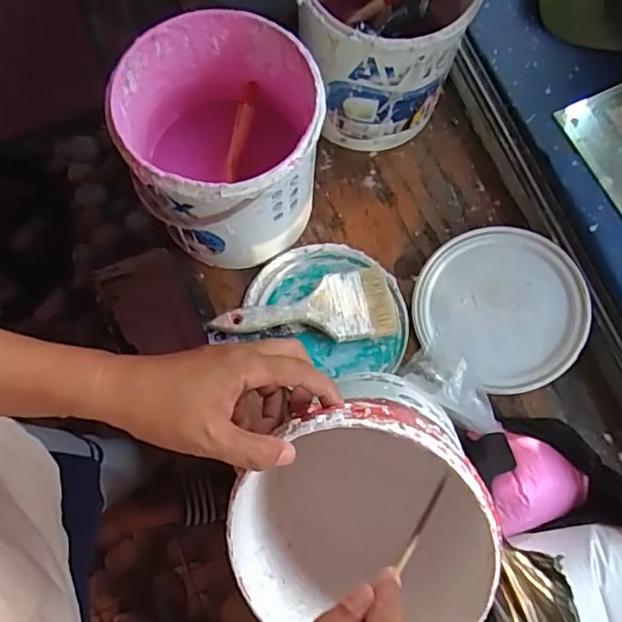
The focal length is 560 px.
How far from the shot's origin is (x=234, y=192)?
45.2cm

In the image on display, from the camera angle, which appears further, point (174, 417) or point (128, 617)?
point (128, 617)

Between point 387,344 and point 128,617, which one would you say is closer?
point 387,344

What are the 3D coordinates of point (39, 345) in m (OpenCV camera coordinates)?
(-0.173, 0.022, 0.355)

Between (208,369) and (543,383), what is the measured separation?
388mm

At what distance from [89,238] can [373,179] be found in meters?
0.987

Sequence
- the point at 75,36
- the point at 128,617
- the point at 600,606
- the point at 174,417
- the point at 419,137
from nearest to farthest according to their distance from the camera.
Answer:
the point at 174,417 → the point at 600,606 → the point at 419,137 → the point at 128,617 → the point at 75,36

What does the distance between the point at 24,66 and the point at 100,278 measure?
0.627m

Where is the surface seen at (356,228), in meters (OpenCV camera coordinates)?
(0.053, -0.095, 0.647)

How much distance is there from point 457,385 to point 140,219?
1131 mm

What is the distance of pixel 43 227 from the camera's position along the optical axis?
4.591ft

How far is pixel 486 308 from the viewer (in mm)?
609

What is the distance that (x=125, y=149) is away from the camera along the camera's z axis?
0.455 m

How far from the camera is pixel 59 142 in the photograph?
1.517 metres

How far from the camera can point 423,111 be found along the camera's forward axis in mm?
636

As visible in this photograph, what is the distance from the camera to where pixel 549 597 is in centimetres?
45.1

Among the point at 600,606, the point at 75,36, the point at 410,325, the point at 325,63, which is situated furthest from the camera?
the point at 75,36

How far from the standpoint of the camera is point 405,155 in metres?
0.675

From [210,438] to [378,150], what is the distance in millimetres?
453

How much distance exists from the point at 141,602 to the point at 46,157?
3.771 ft

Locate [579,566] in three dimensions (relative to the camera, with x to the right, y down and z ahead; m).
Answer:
(0.235, 0.223, 0.487)

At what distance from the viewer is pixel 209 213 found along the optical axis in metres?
0.486

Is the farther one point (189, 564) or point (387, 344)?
point (189, 564)
